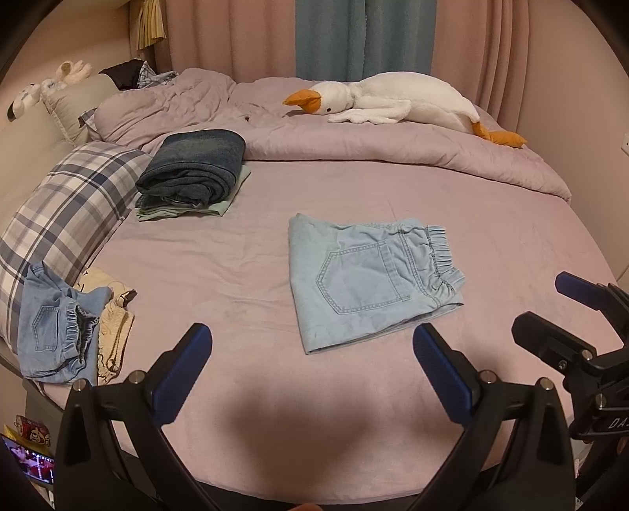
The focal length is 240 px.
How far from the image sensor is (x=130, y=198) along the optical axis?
47.8cm

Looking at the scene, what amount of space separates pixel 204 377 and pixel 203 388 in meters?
0.014

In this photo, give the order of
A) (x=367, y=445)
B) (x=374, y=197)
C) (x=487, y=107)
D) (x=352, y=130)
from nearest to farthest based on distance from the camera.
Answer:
1. (x=367, y=445)
2. (x=374, y=197)
3. (x=352, y=130)
4. (x=487, y=107)

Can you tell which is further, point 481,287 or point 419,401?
point 481,287

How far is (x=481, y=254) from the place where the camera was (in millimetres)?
369

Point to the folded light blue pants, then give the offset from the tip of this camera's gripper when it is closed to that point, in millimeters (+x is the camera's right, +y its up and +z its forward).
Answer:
(369,275), offset (76, 10, 202)

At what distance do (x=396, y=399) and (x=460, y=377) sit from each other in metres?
0.201

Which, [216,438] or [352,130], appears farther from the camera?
[352,130]

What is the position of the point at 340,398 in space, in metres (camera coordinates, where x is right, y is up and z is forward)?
(0.028, -0.151, 0.231)

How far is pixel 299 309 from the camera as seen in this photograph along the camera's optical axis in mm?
303

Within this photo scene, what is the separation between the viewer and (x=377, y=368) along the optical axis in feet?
0.828

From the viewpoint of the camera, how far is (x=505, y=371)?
0.227 metres

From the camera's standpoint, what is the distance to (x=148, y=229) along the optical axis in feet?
1.415

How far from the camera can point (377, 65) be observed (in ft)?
3.079

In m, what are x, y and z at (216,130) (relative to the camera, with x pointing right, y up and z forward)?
(-0.232, 0.300, 0.484)

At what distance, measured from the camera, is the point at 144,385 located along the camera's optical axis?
5.9 cm

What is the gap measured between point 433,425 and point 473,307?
0.599ft

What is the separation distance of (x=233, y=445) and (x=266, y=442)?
3.7 cm
